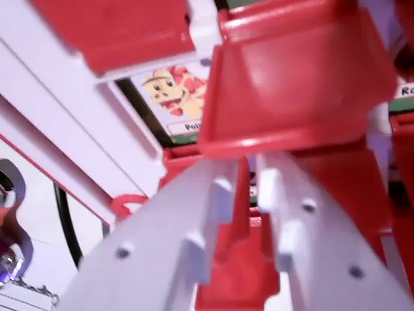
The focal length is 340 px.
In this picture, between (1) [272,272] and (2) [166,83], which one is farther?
(1) [272,272]

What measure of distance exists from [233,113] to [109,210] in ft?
0.313

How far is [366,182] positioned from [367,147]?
0.011 meters

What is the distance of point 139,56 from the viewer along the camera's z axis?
7.2cm

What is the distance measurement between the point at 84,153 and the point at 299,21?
0.075 metres

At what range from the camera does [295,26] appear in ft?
0.200

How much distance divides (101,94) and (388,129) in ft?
0.229

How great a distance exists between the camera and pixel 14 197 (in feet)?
0.605

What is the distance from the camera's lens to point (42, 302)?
19.2cm

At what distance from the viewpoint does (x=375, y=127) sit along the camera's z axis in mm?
82

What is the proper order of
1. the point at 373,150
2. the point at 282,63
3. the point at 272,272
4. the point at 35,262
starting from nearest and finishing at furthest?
1. the point at 282,63
2. the point at 373,150
3. the point at 272,272
4. the point at 35,262

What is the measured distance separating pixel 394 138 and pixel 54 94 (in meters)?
0.083

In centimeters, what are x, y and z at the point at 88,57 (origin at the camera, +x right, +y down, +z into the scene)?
(-2.6, -2.1, 7.5)

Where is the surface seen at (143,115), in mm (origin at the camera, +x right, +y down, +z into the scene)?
(-18, -12, 100)

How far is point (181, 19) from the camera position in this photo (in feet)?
0.212

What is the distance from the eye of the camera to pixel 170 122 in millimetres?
101

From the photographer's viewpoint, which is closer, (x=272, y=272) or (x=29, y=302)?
(x=272, y=272)

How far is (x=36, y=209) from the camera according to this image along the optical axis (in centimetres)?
18.6

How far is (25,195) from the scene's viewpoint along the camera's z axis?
0.615ft

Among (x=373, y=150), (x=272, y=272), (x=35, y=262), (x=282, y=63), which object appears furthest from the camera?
(x=35, y=262)

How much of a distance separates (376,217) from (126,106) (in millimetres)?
64

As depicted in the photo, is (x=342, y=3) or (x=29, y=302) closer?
(x=342, y=3)

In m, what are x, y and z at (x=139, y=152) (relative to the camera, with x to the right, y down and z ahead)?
(-0.019, -0.001, 0.100)
